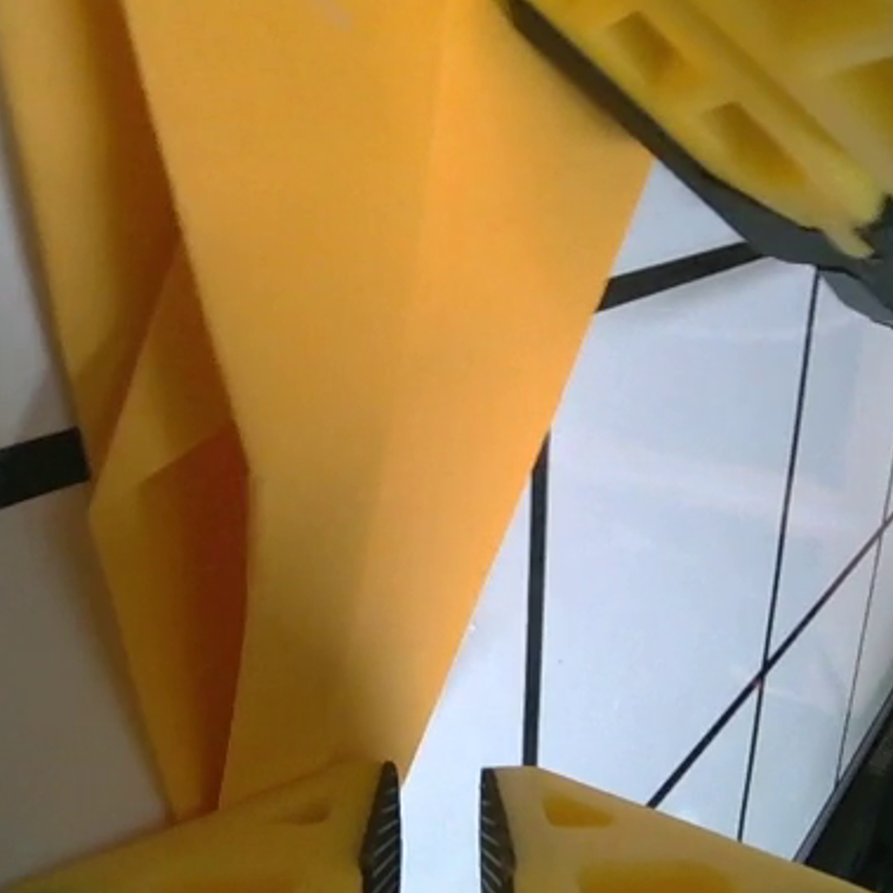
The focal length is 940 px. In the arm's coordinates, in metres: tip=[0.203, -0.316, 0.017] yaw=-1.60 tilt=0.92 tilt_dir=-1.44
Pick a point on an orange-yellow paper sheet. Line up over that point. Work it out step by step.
Orange-yellow paper sheet: pixel (316, 373)
Spot straight below the gripper: (378, 776)
Gap right in the picture ≈ -0.007 m
Gap up in the picture ≈ 0.046 m
Picture right, in the arm's axes = (cos(yaw), sin(yaw)) = (cos(-1.60), sin(-1.60)) = (-0.029, -1.000)
Picture up, in the arm's axes = (-sin(yaw), cos(yaw)) = (1.000, -0.029)
Move = gap right * picture right + gap up * picture up = -0.007 * (-0.029, -1.000) + 0.046 * (1.000, -0.029) = (0.046, 0.006) m
New position = tip + move = (0.203, -0.316) + (0.046, 0.006) = (0.249, -0.310) m
Distance to move = sqrt(0.046^2 + 0.006^2) = 0.046 m
Already lined up (within 0.02 m)? 0.046 >= 0.02, so no
